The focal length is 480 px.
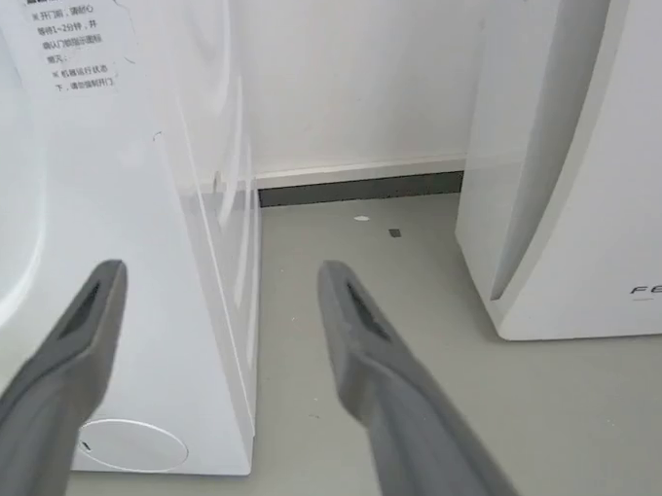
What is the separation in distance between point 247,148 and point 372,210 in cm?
27.2

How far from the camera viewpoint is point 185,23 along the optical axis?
310 mm

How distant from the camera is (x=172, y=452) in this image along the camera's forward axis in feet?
1.504

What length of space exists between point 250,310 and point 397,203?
1.317 ft

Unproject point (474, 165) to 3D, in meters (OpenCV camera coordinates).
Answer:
(0.174, -0.104, 0.660)

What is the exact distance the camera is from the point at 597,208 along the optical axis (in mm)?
503

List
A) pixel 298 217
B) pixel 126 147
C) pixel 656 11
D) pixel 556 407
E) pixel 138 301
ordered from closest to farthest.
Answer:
pixel 126 147 → pixel 138 301 → pixel 656 11 → pixel 556 407 → pixel 298 217

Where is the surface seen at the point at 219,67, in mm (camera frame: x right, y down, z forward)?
(-112, -184, 473)

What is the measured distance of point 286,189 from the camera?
2.870ft

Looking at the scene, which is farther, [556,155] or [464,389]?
[464,389]

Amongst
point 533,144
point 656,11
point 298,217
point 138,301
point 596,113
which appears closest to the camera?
point 138,301

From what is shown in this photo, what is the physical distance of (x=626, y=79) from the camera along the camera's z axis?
41.7 cm

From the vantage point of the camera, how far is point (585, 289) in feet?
1.924

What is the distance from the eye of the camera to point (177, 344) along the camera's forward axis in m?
0.347

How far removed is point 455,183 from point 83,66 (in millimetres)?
754

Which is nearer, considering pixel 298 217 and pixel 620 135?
pixel 620 135

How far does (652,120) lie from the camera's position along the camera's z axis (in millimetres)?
442

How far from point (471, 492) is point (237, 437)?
0.416 metres

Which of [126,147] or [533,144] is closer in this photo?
[126,147]

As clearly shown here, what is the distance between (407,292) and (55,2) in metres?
0.613

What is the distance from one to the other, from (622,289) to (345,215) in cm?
41.2

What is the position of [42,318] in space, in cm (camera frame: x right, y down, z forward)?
(-21.1, 5.3, 31.6)

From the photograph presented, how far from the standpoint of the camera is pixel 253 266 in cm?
65.1
